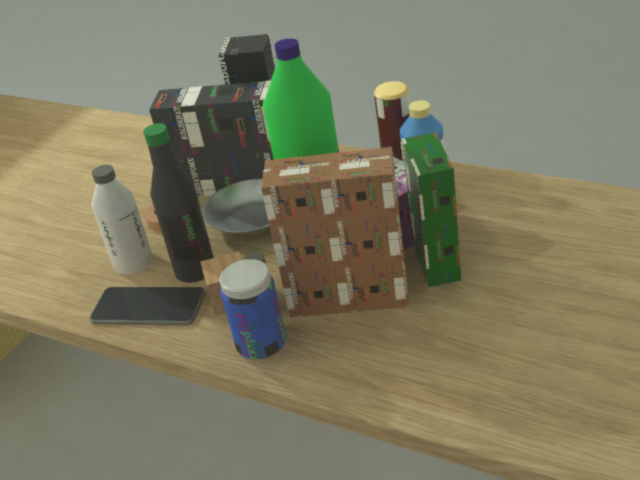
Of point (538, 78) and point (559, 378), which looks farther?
point (538, 78)

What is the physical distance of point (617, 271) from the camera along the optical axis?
1.164 m

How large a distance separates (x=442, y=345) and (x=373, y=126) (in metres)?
1.736

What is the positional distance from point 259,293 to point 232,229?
304mm

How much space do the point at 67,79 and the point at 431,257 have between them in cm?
254.5

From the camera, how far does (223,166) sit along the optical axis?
4.632 feet

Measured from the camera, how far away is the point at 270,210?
1083mm

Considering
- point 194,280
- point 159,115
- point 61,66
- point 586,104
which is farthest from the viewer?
point 61,66

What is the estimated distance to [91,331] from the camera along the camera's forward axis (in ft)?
4.007

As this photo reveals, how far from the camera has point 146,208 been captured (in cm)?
141.2

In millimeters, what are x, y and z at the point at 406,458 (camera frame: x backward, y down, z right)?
(-1740, 418, 166)

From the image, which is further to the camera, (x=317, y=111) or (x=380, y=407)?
(x=317, y=111)

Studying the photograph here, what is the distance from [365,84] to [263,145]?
168.0 cm

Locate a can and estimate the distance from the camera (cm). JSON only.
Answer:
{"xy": [391, 114], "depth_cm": 136.2}

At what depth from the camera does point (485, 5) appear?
11.053 ft

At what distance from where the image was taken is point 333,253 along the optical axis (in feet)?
3.671

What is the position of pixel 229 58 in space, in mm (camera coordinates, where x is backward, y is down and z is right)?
(-1373, -274, -137)

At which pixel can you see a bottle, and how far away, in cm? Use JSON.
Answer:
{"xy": [120, 222], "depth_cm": 126.1}

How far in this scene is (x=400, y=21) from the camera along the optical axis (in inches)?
132.48
